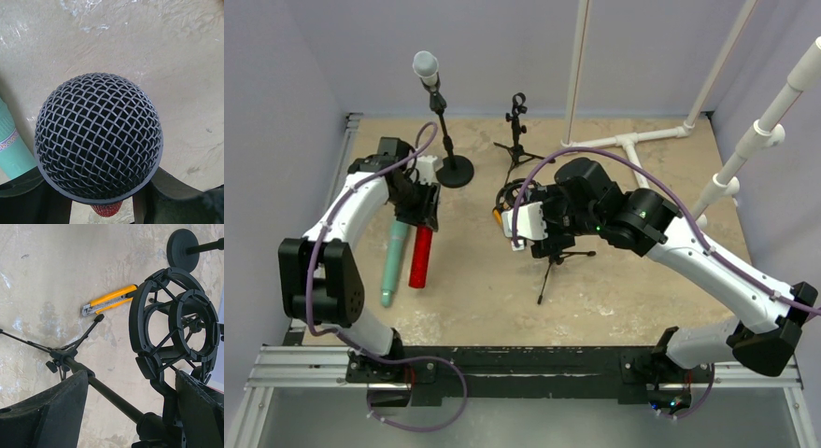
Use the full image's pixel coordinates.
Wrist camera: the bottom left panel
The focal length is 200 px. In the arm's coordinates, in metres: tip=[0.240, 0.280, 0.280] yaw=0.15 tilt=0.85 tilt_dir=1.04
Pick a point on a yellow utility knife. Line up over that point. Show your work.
Yellow utility knife: pixel (110, 300)
Where the gripper would land: (44, 330)
Offset right in the image ≈ 0.127 m
Offset up in the image ≈ 0.053 m
Image right, in the arm's axes = (cos(yaw), sin(yaw)) = (cos(0.15), sin(0.15)) = (0.989, 0.149)
Image up, in the arm's axes = (-sin(yaw), cos(yaw)) = (-0.149, 0.989)
Move = offset right × image right + offset up × image up = 0.127 × (0.989, 0.149) + 0.053 × (-0.149, 0.989) = (0.118, 0.071) m
New position = tip + move = (0.240, 0.280) + (0.118, 0.071) = (0.358, 0.351) m
Length of the move = √(0.118² + 0.071²) = 0.138 m
Lined up before moving (within 0.02 m)? 0.138 ≥ 0.02, so no
